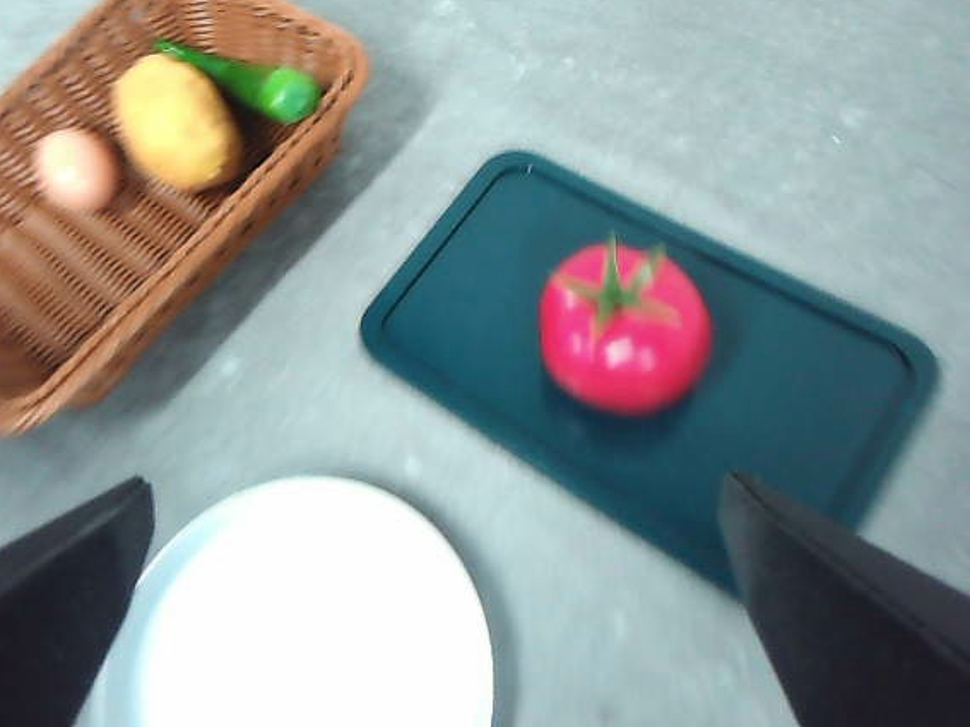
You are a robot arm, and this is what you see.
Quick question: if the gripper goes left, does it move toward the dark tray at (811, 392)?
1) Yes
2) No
2
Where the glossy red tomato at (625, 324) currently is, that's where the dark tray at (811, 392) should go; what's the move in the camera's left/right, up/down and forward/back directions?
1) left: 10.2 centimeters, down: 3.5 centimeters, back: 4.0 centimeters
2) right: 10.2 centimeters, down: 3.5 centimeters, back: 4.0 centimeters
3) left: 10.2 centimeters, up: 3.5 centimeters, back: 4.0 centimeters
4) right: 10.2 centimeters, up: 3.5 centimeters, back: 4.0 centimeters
3
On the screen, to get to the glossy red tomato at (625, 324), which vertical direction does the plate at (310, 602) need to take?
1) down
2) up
2
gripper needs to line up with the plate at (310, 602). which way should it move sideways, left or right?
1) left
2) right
1
